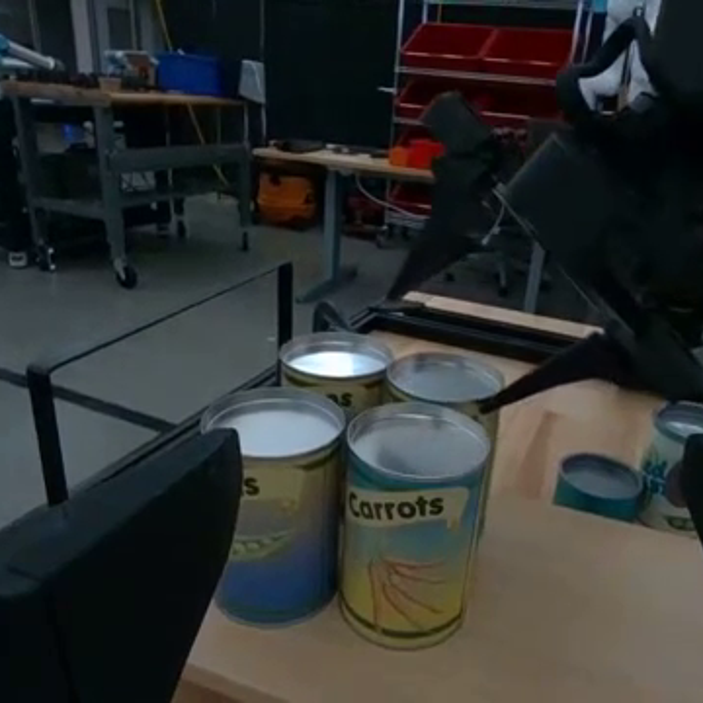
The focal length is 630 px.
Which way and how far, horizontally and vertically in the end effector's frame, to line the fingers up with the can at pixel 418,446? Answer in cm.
Left by 1.1 centimetres / down by 8.5 centimetres.
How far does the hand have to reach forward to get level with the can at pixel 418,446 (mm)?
168 millimetres.
